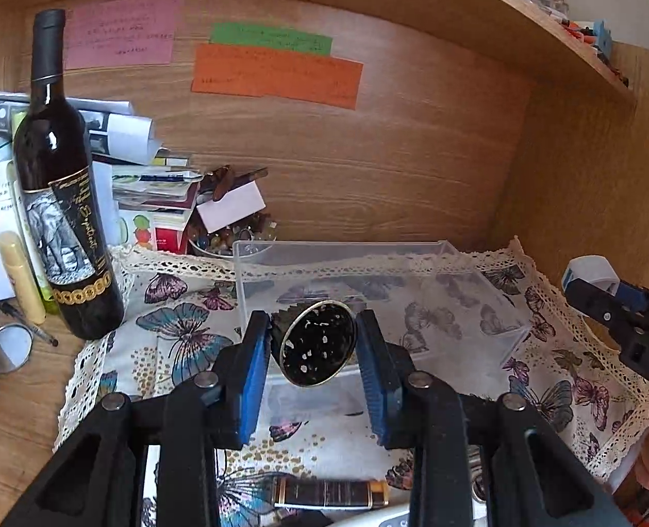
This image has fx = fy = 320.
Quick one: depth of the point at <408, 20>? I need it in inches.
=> 11.1 inches
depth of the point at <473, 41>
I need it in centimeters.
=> 29.8 centimeters
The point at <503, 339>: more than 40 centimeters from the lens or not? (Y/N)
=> N
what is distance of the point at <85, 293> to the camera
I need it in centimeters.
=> 21.4 centimeters
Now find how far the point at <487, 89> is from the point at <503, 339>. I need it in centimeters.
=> 37.7 centimeters
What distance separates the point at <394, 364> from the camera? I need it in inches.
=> 3.4 inches
